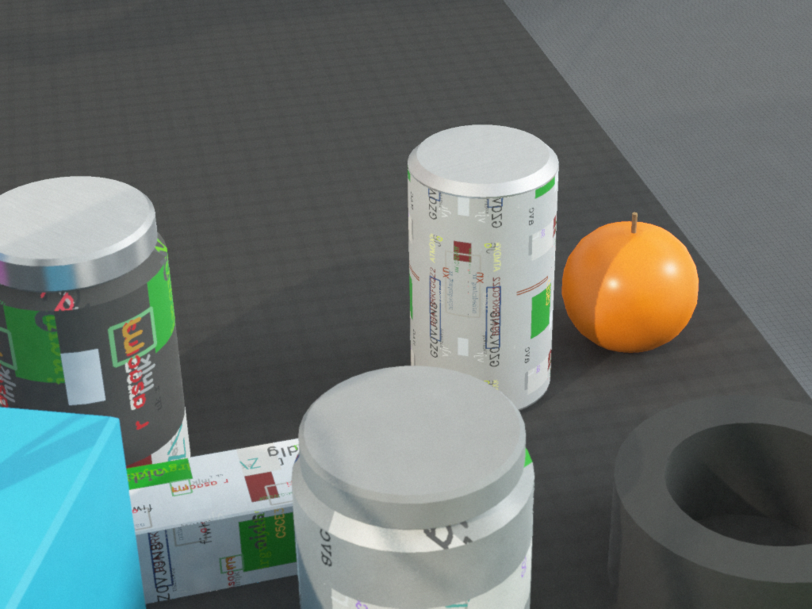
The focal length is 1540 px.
Input: What is the distance between the camera and the can at (x=484, y=256)?
Output: Around 661 mm.
Input: camera to point (x=746, y=186) distance pls
Output: Around 2822 mm.
Input: camera to point (x=37, y=565) distance pls
Output: Around 444 mm.
Input: For this image, determine the depth of the jar at (x=413, y=495).
Output: Around 509 mm.
Input: distance from camera to point (x=214, y=460)?
Output: Around 628 mm.
Input: Is it point (x=41, y=421) or point (x=800, y=536) that's farther from the camera?
Output: Point (x=800, y=536).
Input: distance camera point (x=424, y=531)
Output: Around 516 mm.
Input: What's the depth to point (x=360, y=385)?
Output: Around 563 mm.
